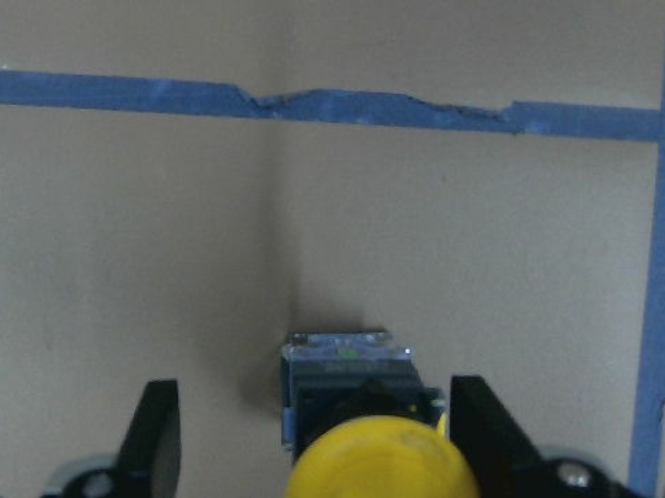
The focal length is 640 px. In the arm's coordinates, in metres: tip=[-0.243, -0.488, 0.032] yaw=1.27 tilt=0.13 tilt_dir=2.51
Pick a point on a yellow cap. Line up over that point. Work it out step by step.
Yellow cap: pixel (374, 460)
Where the gripper would land: (312, 407)
Gap right in the picture ≈ 0.007 m
Gap up in the picture ≈ 0.003 m
Picture right, in the arm's axes = (cos(yaw), sin(yaw)) = (cos(1.27), sin(1.27)) = (0.296, 0.955)
Picture up, in the arm's axes = (-sin(yaw), cos(yaw)) = (-0.955, 0.296)
Move = gap right · picture right + gap up · picture up = 0.007 · (0.296, 0.955) + 0.003 · (-0.955, 0.296) = (-0.001, 0.008) m
Target = tip + move = (-0.243, -0.488) + (-0.001, 0.008) = (-0.244, -0.480) m
Length of the move = √((-0.001)² + 0.008²) = 0.008 m
Lined up to begin with (within 0.02 m)? 0.008 < 0.02, so yes
